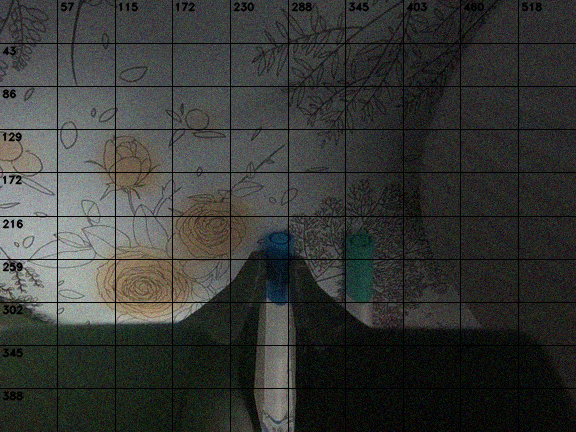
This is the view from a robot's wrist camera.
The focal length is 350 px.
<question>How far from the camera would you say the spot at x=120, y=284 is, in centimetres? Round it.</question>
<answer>15cm</answer>
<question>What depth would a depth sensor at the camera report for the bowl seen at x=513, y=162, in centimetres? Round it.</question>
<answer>7cm</answer>
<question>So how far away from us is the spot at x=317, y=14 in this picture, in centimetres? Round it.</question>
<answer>11cm</answer>
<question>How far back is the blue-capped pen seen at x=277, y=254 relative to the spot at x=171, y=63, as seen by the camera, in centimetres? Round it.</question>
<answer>3cm</answer>
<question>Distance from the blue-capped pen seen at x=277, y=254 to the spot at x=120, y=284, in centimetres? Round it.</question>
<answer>7cm</answer>
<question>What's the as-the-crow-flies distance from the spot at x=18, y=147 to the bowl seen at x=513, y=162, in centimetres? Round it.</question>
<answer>14cm</answer>
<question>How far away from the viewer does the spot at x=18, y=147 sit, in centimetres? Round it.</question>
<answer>12cm</answer>
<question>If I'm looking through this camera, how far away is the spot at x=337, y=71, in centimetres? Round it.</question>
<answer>12cm</answer>
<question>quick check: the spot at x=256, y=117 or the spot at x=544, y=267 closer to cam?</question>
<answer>the spot at x=544, y=267</answer>
